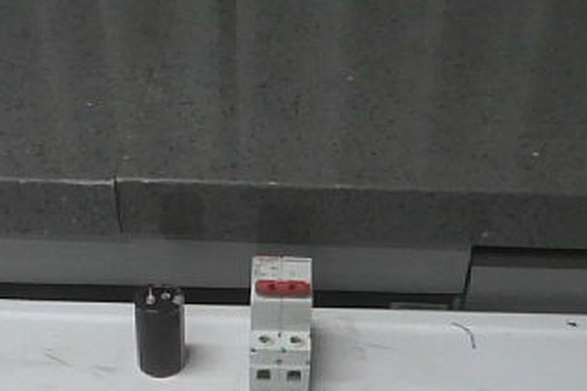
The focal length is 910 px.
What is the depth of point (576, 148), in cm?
59.2
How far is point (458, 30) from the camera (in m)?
0.762
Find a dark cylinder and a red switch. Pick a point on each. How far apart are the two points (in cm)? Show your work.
Dark cylinder: at (159, 331), depth ≈ 54.0 cm
Red switch: at (279, 331), depth ≈ 52.4 cm
Difference across the image ≈ 7.1 cm
Depth difference = 54.0 - 52.4 = 1.6 cm
Total distance = √(difference across the image² + depth difference²) = √(7.1² + 1.6²) = 7.3 cm
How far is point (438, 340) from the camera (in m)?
0.588
